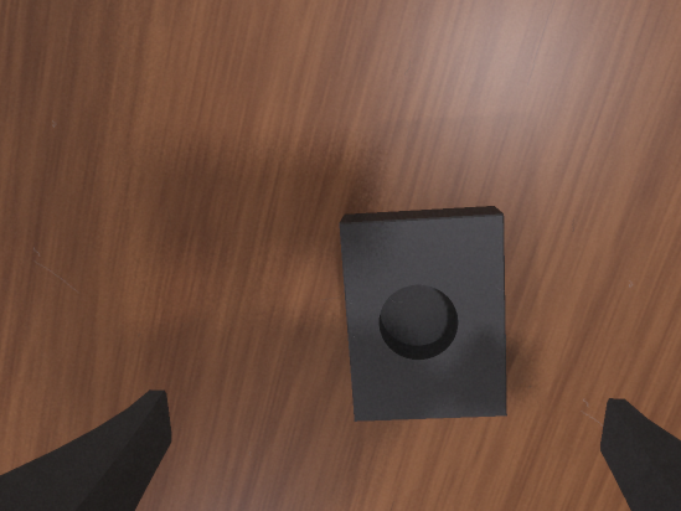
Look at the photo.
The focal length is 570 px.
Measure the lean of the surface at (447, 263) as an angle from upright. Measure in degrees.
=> 90
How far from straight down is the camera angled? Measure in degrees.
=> 14
